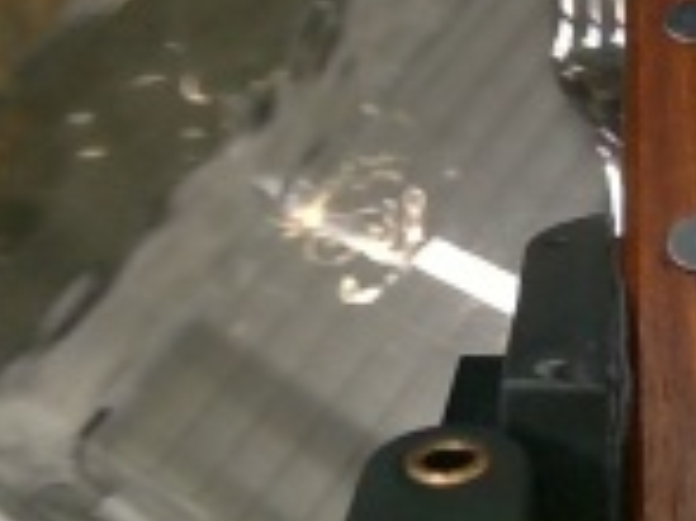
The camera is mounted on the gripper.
Along the viewing direction, how far away is the metal fork @ (589, 11)? Answer in a sentence. -> The metal fork @ (589, 11) is at a depth of 9.2 in.
Q: distance between the point at (196, 206) and the metal fork @ (589, 11)? Answer in a sentence. -> A string stretched from the point at (196, 206) to the metal fork @ (589, 11) would measure 3.9 in.
How far does the camera sit from the point at (196, 206)? Answer in a sentence. -> In this image, the depth of the point at (196, 206) is roughly 8.8 in.
Depth to the point at (21, 54), please. Answer in a sentence. -> The camera is separated from the point at (21, 54) by 7.2 in.
From the camera, how far is the point at (485, 343)? Answer in a sentence. -> From the lens, the point at (485, 343) is about 8.1 in away.
Depth estimate for the point at (272, 357), please. Answer in a sentence. -> Looking through the camera, the point at (272, 357) is about 8.5 in away.
Tell me the distance between the camera and the point at (205, 21). Answer in a sentence. -> The distance from the camera to the point at (205, 21) is 7.9 in.
